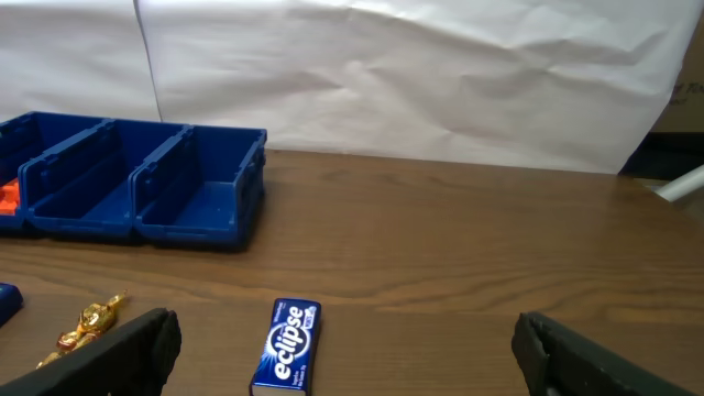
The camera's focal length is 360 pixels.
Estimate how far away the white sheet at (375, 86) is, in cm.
56.4
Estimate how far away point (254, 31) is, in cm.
52.5
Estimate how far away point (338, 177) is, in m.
0.531
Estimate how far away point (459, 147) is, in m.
0.613
